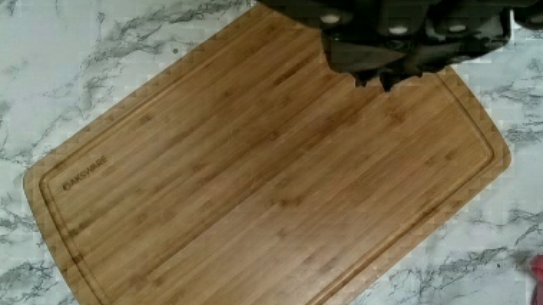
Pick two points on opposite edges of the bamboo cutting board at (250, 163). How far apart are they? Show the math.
Actual size ≈ 29.7 cm
Endpoints: (177, 62), (349, 301)
Apparent size = √((349 - 177)² + (301 - 62)²) = 294 px
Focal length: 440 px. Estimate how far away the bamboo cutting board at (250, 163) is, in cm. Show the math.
Depth = focal length · actual size / apparent size = 440 · 29.7 / 294 = 44.4 cm
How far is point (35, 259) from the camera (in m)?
0.424
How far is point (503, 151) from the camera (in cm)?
44.2
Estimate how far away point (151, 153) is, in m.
0.442
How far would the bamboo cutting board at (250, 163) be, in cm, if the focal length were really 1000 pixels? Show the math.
Depth = focal length · actual size / apparent size = 1000 · 29.7 / 294 = 101.0 cm
